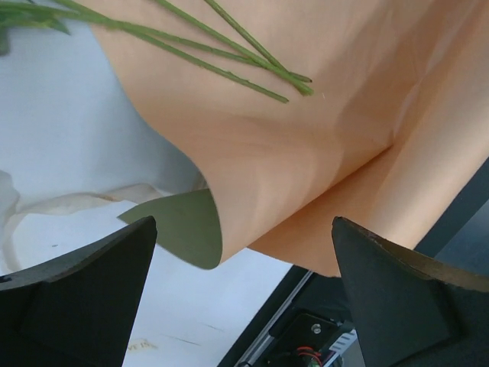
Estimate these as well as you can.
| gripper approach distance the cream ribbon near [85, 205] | 0.109 m |
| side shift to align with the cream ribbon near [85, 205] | 0.174 m left |
